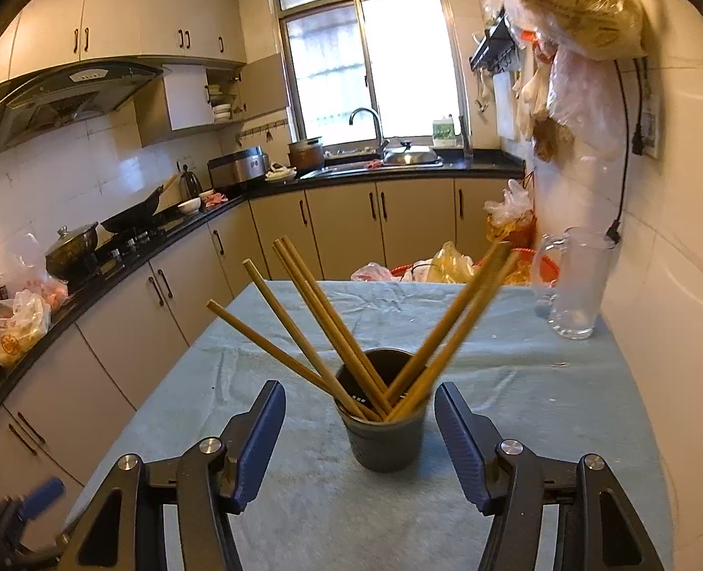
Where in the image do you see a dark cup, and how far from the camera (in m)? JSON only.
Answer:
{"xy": [387, 435], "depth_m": 0.211}

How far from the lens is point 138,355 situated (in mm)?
901

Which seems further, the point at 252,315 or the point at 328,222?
the point at 328,222

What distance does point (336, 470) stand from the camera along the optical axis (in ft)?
0.860

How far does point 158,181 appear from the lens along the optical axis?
150.9 cm

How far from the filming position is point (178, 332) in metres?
1.115

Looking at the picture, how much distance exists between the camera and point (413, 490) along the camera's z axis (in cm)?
23.0

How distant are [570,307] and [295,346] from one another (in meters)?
0.421

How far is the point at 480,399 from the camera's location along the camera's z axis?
30.9 cm

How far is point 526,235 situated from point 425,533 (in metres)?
1.192

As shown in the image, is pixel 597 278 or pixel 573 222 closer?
pixel 597 278

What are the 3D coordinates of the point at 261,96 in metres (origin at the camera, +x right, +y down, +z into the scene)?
(-0.639, -1.352, 1.756)

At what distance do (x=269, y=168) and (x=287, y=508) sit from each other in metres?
2.015

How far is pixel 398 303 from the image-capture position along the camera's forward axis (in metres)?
0.508

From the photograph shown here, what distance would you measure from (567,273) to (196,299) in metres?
1.342

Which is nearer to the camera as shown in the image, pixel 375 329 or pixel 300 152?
pixel 375 329

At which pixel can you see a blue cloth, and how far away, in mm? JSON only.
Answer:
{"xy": [536, 401], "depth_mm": 286}

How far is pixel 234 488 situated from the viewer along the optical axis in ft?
0.202

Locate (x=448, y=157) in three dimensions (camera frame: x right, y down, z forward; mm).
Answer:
(543, -739, 1542)

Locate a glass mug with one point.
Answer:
(578, 284)
